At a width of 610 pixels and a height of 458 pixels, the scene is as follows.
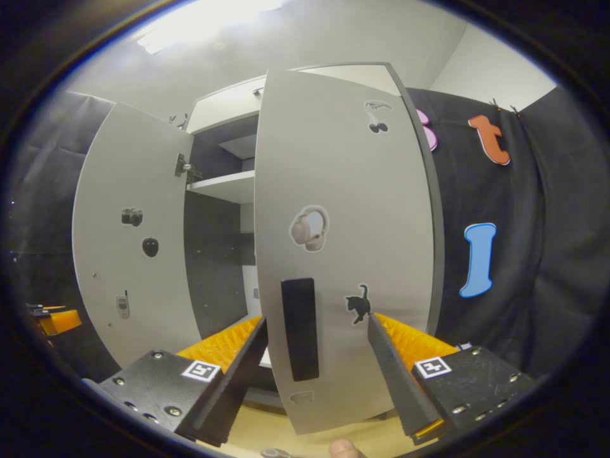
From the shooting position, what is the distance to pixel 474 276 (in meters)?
0.523

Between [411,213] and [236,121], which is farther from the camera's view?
[236,121]

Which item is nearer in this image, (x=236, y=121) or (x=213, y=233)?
(x=236, y=121)

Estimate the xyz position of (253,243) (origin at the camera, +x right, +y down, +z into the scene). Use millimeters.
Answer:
(-178, 57, 680)

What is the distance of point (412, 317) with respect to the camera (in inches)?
10.00

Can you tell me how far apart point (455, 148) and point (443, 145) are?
5.0cm

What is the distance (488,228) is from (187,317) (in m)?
0.964

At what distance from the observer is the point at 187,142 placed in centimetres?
40.6

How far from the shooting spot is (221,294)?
0.538 meters

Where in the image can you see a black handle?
(300, 327)

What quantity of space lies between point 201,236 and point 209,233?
0.110 feet

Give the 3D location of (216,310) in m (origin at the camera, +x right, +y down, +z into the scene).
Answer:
(-0.257, 0.262, 0.500)

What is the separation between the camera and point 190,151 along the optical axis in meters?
0.422

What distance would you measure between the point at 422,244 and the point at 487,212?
538 mm

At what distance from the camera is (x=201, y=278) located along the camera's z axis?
46.4cm

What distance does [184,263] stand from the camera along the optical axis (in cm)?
39.7

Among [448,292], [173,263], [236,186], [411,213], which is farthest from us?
[448,292]

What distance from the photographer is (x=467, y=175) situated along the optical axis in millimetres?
532
